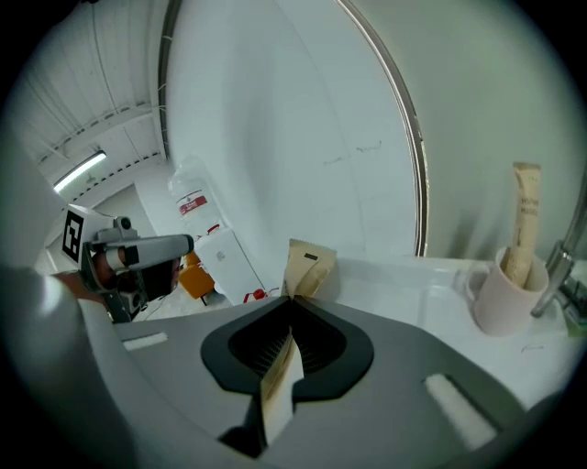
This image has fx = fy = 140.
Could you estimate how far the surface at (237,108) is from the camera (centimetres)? 32.2 centimetres
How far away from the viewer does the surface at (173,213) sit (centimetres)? 246.8 centimetres
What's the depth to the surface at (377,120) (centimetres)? 15.2 centimetres
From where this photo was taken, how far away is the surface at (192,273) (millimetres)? 1357 millimetres
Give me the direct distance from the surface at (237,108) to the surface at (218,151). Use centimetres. 26.9 centimetres
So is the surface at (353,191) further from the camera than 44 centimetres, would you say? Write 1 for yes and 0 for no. 0
